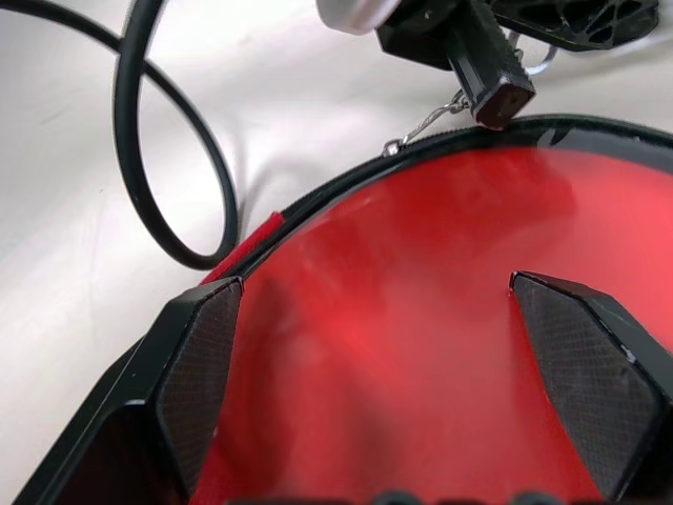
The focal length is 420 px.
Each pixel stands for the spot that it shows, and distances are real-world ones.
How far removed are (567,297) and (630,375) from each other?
19 millimetres

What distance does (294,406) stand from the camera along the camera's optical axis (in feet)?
0.329

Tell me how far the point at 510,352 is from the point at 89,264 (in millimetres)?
155

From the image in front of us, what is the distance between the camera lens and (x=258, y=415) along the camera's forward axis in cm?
9.9

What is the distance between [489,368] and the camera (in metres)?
0.099

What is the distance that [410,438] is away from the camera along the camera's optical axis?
9.4 centimetres

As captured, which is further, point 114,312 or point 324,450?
point 114,312

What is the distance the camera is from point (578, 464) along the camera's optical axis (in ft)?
0.279

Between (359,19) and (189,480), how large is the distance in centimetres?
10.8

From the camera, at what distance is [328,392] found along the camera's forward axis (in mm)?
102

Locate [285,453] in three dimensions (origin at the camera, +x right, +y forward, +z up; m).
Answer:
(-0.010, 0.094, -0.046)

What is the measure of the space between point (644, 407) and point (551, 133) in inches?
3.92

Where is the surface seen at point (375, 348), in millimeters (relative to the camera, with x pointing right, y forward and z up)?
(11, 106, -25)

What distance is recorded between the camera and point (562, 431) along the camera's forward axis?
8.9cm

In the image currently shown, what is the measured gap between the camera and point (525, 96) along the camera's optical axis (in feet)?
0.347

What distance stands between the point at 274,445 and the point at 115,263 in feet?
0.347

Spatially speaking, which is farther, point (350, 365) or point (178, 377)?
point (350, 365)

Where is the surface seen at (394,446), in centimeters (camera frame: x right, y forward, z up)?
(1.4, 9.3, -4.4)

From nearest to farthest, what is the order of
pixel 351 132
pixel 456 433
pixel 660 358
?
pixel 660 358 < pixel 456 433 < pixel 351 132

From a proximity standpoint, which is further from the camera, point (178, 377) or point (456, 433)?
point (456, 433)

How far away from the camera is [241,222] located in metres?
0.160

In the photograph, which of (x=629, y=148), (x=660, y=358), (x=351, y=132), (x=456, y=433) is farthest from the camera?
(x=351, y=132)

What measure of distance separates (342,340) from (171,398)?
52mm
